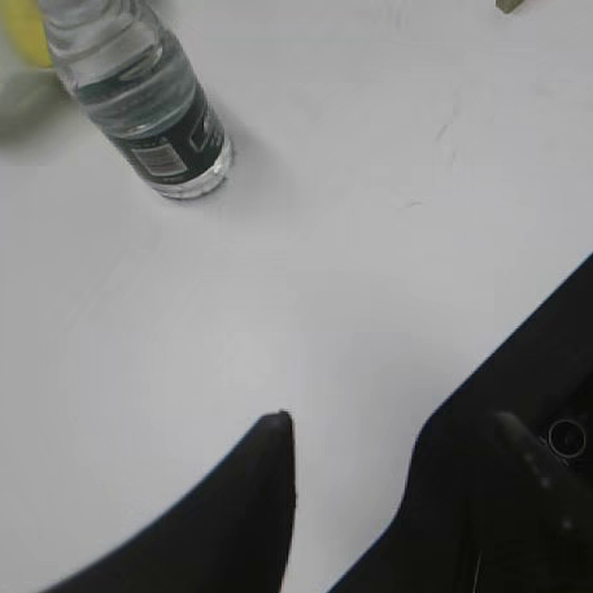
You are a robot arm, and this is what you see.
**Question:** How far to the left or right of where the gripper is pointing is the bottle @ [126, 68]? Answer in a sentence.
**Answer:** In the left-right direction, the bottle @ [126, 68] is displaced from the claw by 113 mm left.

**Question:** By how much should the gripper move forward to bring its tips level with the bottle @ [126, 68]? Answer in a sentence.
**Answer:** Along where the gripper points, the separation between its tips and the bottle @ [126, 68] is 204 mm.

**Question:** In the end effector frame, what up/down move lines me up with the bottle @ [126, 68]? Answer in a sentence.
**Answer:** Relative to where the jaws point in the wrist view, the bottle @ [126, 68] is 64 mm up.

